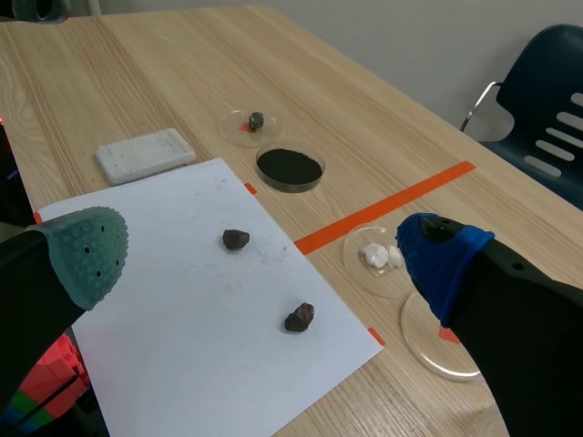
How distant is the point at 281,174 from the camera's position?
1.459ft

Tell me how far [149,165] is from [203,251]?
132 millimetres

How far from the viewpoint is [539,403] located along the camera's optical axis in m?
0.070

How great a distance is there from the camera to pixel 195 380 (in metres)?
0.274

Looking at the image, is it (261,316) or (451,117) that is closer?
(261,316)

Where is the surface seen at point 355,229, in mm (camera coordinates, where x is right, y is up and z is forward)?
(66, -15, 405)

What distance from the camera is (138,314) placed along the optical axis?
302 mm

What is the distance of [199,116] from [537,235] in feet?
1.575

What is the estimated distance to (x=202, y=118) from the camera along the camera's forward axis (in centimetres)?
50.7

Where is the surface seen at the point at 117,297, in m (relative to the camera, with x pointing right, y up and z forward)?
(-0.157, -0.071, 0.309)

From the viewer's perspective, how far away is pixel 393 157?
51.3 centimetres

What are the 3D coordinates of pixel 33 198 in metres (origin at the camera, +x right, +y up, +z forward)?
(-0.275, 0.018, 0.366)

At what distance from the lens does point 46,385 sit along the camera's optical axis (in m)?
0.239

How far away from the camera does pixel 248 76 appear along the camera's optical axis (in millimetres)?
612

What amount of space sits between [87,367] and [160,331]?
56mm

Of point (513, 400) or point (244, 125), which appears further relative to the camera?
point (244, 125)

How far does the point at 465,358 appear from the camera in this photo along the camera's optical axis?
31.9 cm

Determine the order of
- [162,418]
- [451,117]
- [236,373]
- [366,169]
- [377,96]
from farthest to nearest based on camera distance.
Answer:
1. [451,117]
2. [377,96]
3. [366,169]
4. [236,373]
5. [162,418]

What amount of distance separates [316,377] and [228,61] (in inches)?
21.90

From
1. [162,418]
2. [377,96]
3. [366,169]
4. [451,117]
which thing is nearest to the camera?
[162,418]

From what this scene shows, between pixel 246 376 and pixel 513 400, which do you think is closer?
pixel 513 400

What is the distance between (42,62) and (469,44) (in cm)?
108.3

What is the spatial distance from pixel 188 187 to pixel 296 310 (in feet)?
0.647
